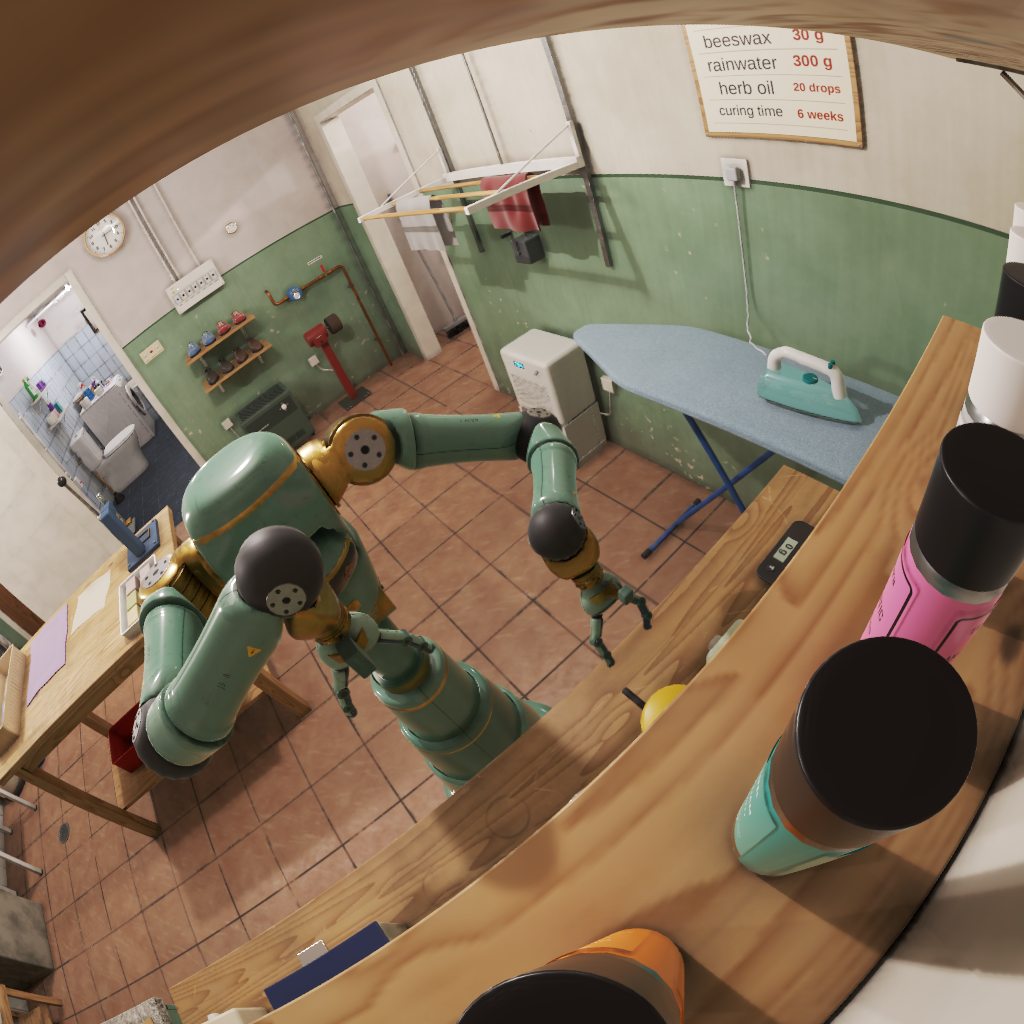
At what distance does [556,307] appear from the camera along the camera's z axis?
221.0 centimetres

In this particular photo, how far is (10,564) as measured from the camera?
241.8cm

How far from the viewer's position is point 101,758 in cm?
211.7

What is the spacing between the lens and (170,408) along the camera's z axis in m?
3.127

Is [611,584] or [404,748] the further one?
[404,748]

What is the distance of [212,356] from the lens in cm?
317.5

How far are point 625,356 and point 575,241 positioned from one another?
2.124 feet

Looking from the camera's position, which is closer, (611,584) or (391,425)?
(611,584)

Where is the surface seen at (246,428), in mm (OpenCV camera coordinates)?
(-1870, -588, 3302)

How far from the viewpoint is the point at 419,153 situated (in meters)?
2.107

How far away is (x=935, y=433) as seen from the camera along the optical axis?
14.85 inches

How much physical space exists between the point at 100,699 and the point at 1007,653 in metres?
2.223

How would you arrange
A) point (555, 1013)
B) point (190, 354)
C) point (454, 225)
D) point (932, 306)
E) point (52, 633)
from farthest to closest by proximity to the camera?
point (190, 354)
point (454, 225)
point (52, 633)
point (932, 306)
point (555, 1013)

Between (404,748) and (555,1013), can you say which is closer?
(555,1013)

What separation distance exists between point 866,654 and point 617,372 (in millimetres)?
1449

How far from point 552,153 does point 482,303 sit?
1.188 metres

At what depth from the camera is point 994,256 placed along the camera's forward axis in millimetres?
687

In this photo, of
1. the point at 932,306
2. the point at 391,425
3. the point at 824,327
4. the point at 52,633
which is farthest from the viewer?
the point at 52,633

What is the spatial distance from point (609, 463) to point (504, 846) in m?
2.013

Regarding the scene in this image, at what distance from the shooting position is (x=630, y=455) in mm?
2503

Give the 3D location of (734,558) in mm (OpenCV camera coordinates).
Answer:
(439, 92, 958)

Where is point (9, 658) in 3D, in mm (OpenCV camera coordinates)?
(-2249, 656, 1480)

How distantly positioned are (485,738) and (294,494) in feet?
2.455
